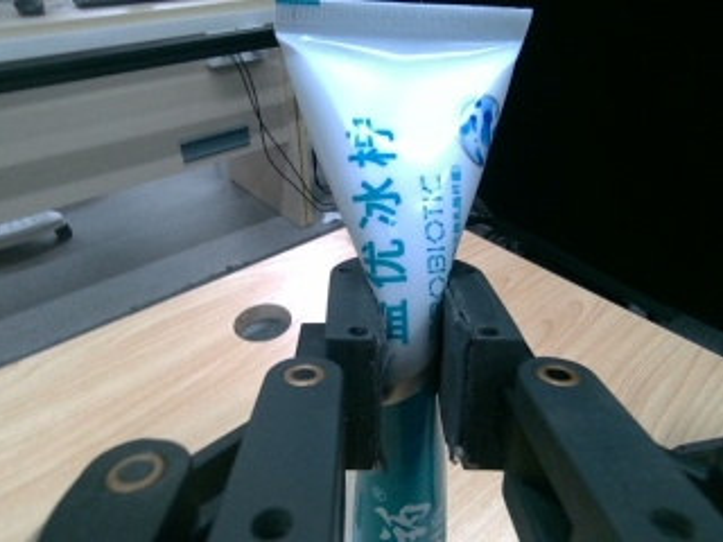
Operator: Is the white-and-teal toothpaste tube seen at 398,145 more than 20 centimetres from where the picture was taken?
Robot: no
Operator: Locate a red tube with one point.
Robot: not in view
